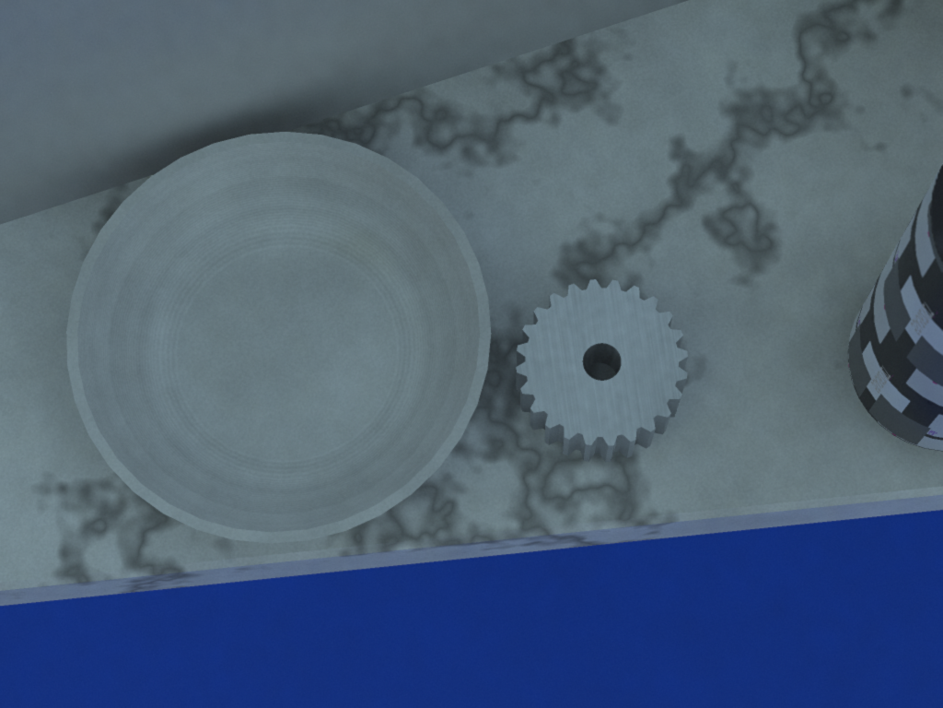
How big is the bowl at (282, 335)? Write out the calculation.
Physical size ≈ 11.5 cm
Edges: (71, 389), (484, 285)
Size in pixels = √((484 - 71)² + (389 - 285)²) = 426 px
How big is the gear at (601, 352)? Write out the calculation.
Physical size ≈ 4.6 cm
Edges: (601, 288), (601, 455)
Size in pixels = 455 - 288 = 167 px
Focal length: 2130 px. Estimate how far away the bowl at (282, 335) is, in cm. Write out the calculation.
Distance = focal length × physical size / size in pixels = 2130 × 11.5 / 426 = 57.5 cm
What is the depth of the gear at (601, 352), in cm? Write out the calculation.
Distance = focal length × physical size / size in pixels = 2130 × 4.6 / 167 = 58.7 cm
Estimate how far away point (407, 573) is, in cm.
146.4
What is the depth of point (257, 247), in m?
0.608
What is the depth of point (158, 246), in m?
0.600
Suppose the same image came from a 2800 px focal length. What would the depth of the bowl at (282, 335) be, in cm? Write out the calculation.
Distance = focal length × physical size / size in pixels = 2800 × 11.5 / 426 = 75.6 cm
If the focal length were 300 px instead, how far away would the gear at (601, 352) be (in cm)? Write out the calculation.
Distance = focal length × physical size / size in pixels = 300 × 4.6 / 167 = 8.3 cm
